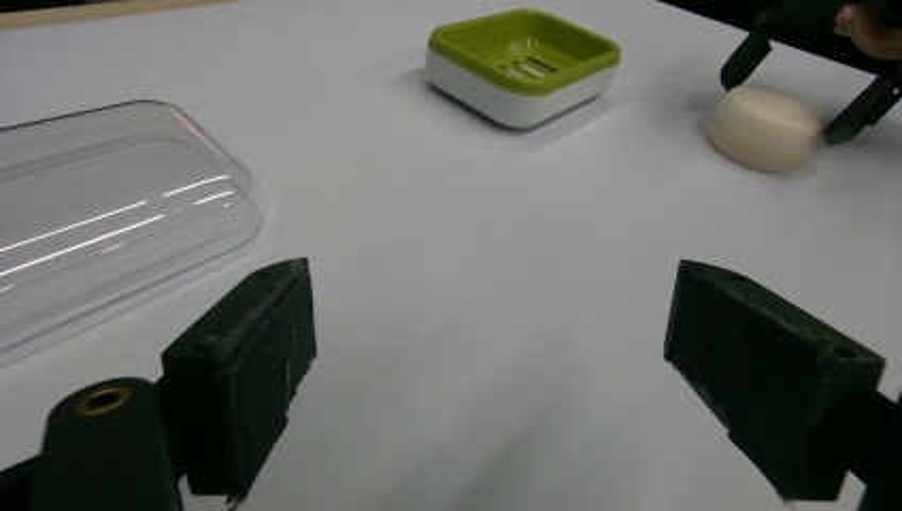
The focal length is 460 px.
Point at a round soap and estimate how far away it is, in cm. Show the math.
Pixel: (764, 128)
Opposite edges: (749, 168), (782, 91)
Span in the image = √((782 - 749)² + (168 - 91)²) = 84 px
Real span ≈ 6.0 cm
Depth = focal length × real span / span in the image = 460 × 6.0 / 84 = 32.9 cm
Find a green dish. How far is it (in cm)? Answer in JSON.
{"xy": [528, 50], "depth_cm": 37.2}
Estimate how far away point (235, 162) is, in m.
0.233
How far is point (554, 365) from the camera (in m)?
0.185
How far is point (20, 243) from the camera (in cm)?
18.0
